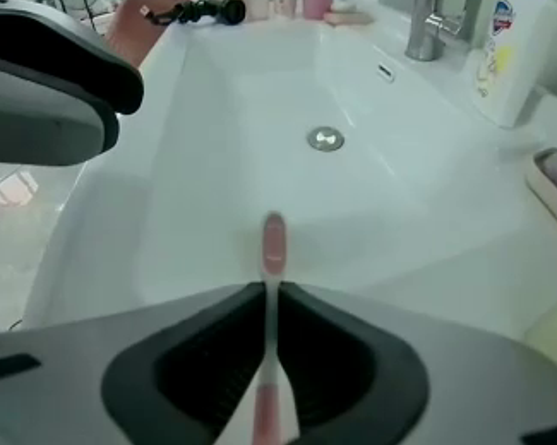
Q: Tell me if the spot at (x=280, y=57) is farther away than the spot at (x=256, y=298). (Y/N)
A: Y
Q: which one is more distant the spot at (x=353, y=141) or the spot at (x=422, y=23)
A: spot at (x=353, y=141)
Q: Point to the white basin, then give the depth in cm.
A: (x=232, y=172), 39.4 cm
